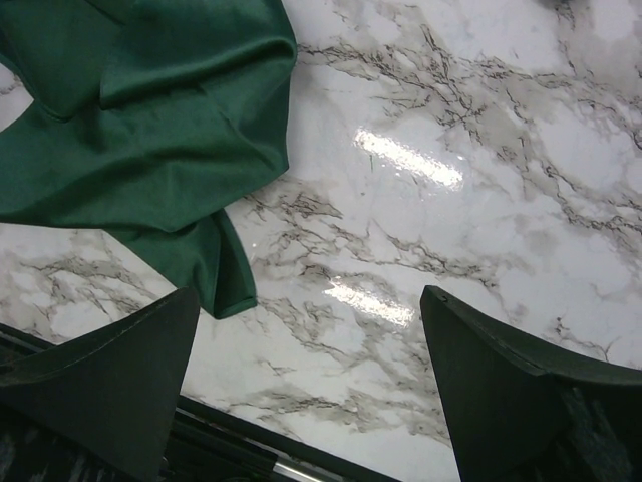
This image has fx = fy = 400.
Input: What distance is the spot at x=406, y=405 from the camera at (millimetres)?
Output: 353
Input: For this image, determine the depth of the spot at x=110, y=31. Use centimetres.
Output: 26.4
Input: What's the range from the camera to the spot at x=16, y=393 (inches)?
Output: 2.5
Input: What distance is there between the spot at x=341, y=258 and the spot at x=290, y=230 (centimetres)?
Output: 4.8
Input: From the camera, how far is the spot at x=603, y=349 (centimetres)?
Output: 33.8
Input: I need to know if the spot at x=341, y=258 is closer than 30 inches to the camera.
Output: yep
